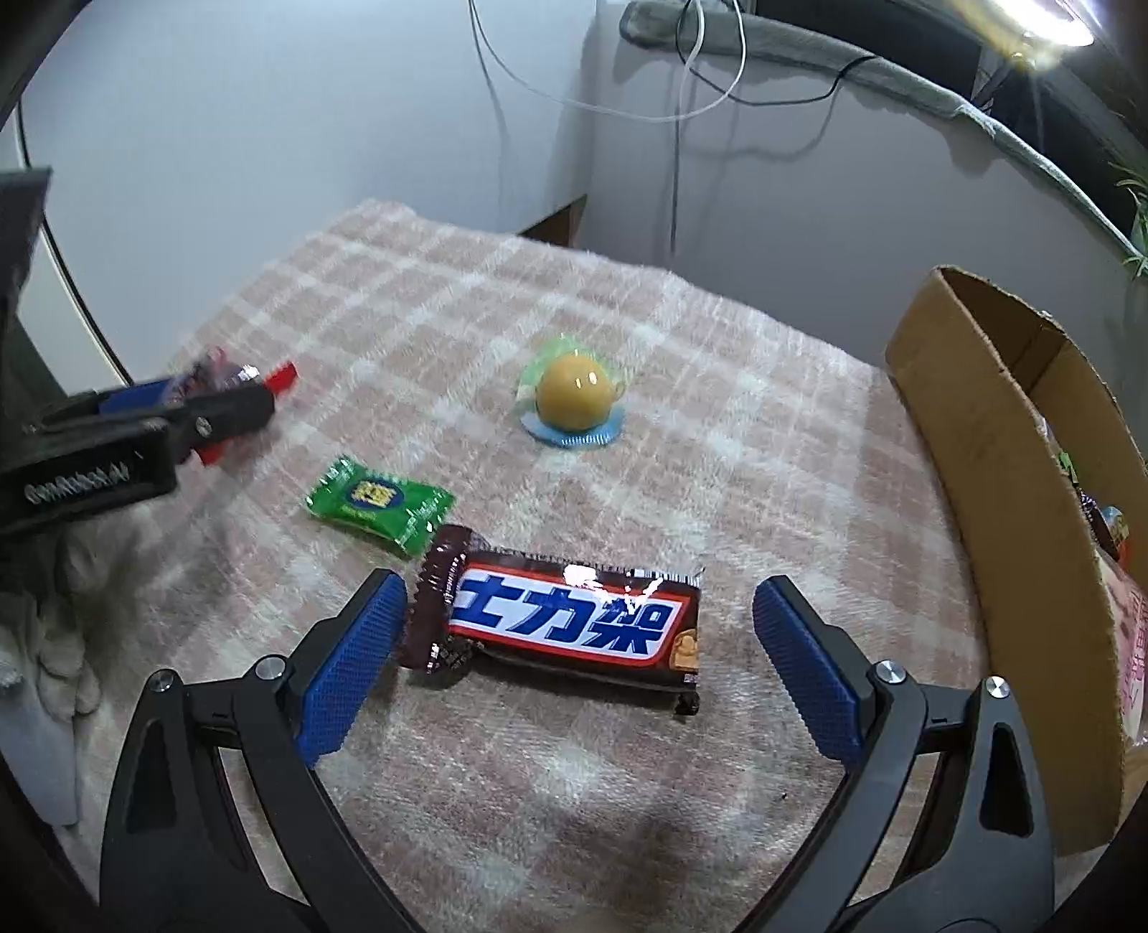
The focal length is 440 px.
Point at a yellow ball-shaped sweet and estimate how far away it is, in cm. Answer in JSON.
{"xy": [575, 390], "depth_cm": 14.3}
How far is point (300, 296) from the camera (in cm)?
20.0
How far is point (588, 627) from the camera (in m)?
0.093
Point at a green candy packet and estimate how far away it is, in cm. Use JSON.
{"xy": [396, 509], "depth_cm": 12.3}
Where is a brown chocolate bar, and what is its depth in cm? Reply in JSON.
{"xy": [587, 620], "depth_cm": 9.4}
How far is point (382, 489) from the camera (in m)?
0.128
